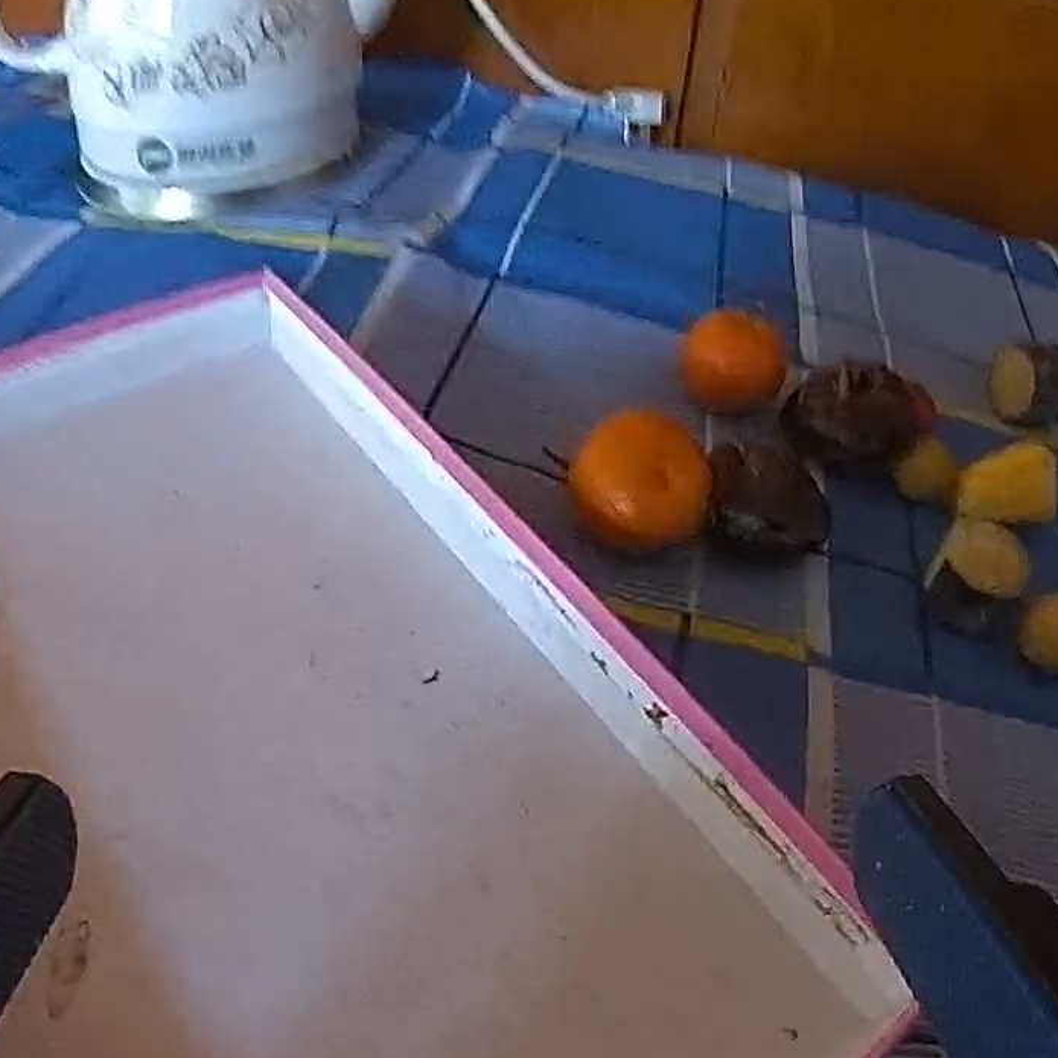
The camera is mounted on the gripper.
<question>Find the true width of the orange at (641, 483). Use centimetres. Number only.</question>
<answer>4.1</answer>
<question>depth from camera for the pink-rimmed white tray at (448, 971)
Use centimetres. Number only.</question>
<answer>18.1</answer>
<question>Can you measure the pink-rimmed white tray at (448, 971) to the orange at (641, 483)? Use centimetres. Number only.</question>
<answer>14.1</answer>
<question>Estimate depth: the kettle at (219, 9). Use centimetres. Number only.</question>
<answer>36.1</answer>
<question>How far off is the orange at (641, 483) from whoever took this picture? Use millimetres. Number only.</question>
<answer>259</answer>
